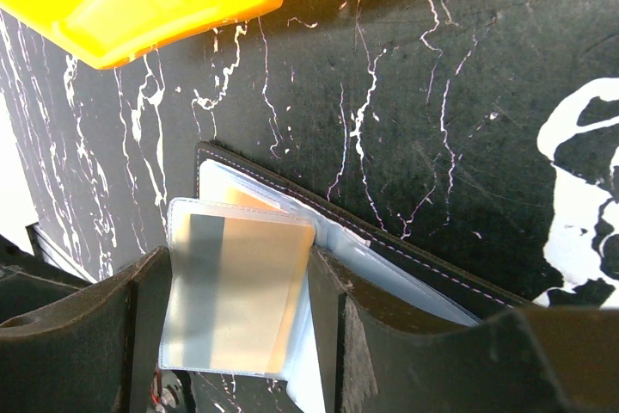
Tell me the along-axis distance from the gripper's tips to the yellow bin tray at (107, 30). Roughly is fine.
0.07 metres
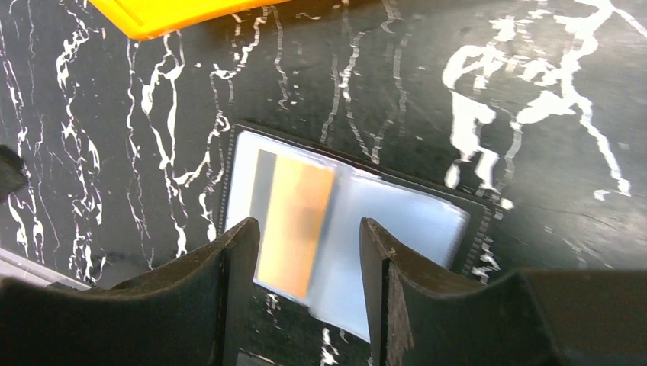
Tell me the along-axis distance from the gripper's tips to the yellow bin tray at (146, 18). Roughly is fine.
0.11 metres
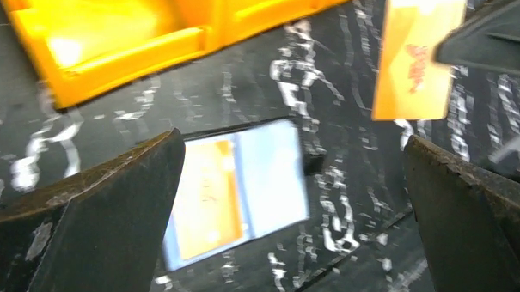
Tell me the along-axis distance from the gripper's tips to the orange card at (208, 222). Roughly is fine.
0.03 metres
